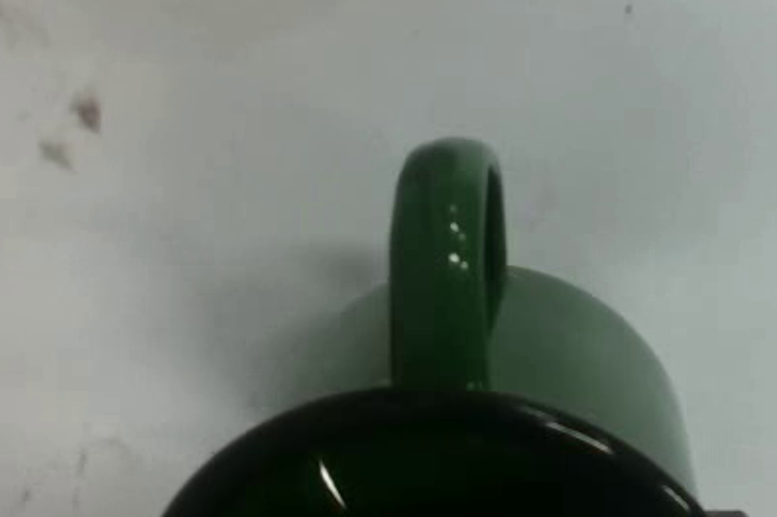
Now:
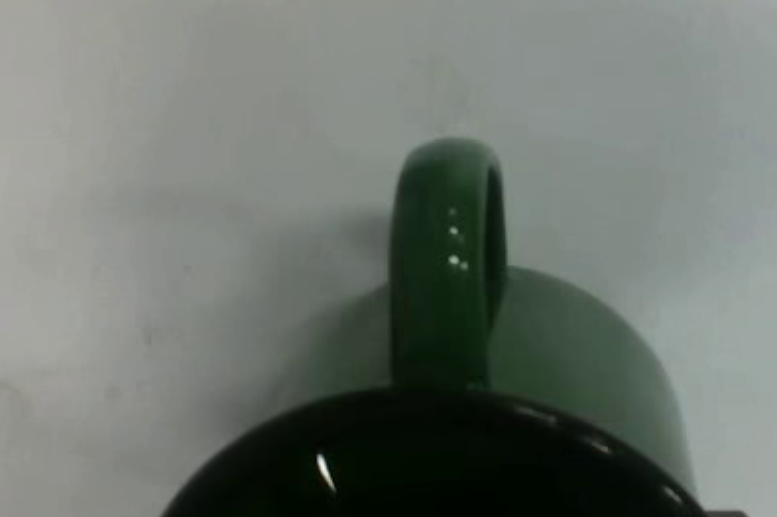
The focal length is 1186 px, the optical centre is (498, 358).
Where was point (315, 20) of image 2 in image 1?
[419, 128]
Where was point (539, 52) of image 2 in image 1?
[618, 163]
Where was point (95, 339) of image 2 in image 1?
[201, 403]
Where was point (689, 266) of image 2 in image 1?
[744, 359]
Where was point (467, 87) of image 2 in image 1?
[551, 191]
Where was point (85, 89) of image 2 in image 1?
[211, 180]
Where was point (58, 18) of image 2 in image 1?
[191, 118]
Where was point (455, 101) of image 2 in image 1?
[539, 203]
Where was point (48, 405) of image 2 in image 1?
[154, 462]
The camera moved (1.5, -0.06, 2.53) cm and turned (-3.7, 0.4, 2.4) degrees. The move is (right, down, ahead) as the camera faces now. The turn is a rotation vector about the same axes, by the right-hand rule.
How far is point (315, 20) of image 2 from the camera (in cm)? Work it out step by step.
Match in image 1: (419, 128)
Lens distortion: small
Corrected for the turn = (419, 128) rotated by (3.7, -0.4, -2.4) degrees = (398, 51)
Disparity in x = 398 - 315 = 83 px
Pixels from centre = 398 - 498 = -100 px
Depth = (focal length * move right - pixels from centre * move ahead) / disparity = (1186 * 1.5 - (-100) * 2.53) / 83 = (1779 - (-253)) / 83 = 2032 / 83 = 24.5 cm
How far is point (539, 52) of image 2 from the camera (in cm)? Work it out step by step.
Match in image 1: (618, 163)
Lens distortion: small
Corrected for the turn = (618, 163) rotated by (3.7, -0.4, -2.4) degrees = (601, 79)
Disparity in x = 601 - 539 = 62 px
Pixels from centre = 601 - 498 = 103 px
Depth = (focal length * move right - pixels from centre * move ahead) / disparity = (1186 * 1.5 - 103 * 2.53) / 62 = (1779 - 260.59) / 62 = 1518.41 / 62 = 24.5 cm
